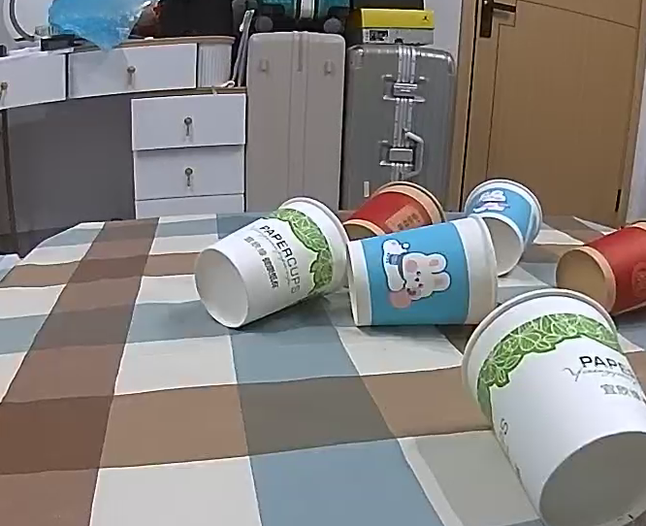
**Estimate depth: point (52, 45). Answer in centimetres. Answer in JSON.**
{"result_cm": 174.2}

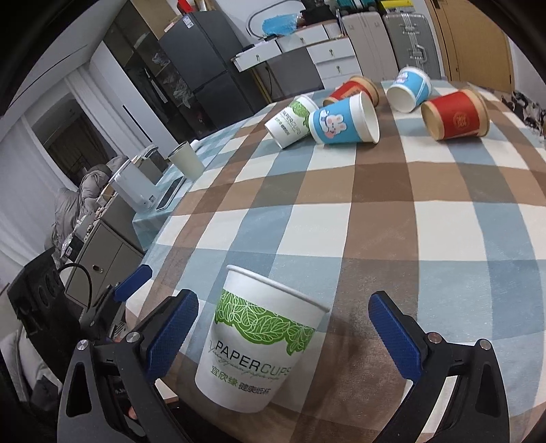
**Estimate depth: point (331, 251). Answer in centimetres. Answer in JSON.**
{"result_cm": 18.9}

